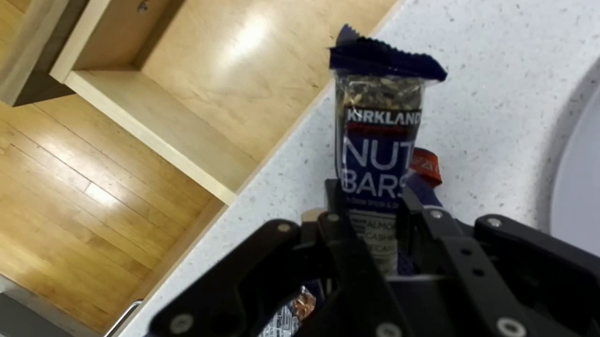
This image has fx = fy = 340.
The image puts the surface at (83,298) at a depth of 134.2 centimeters.
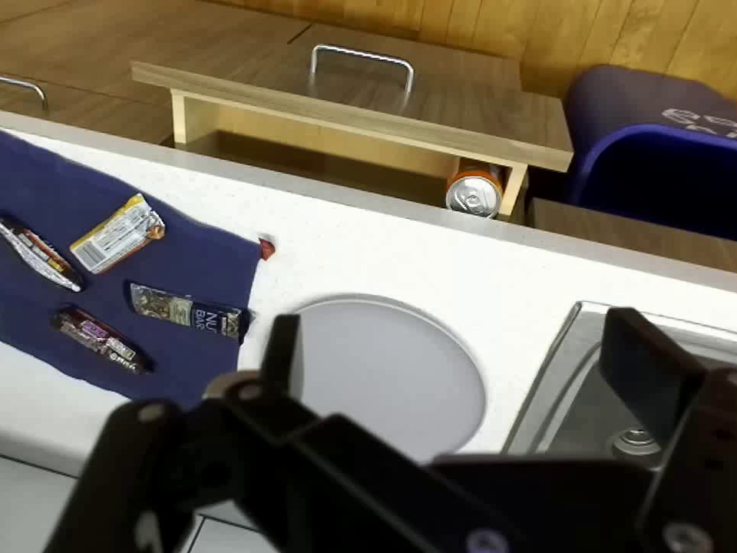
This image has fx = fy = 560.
The image puts the orange can at pixel (474,193) at a depth of 55.7 centimeters.
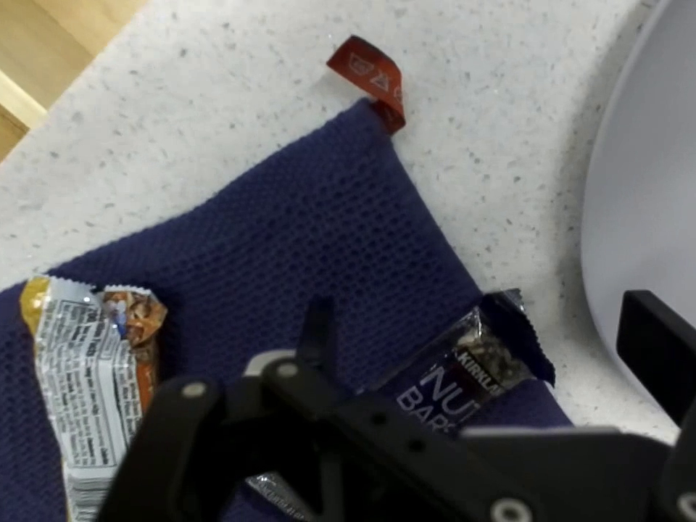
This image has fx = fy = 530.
The image puts the nut bar at pixel (449,381) at a depth of 21.1 centimeters.
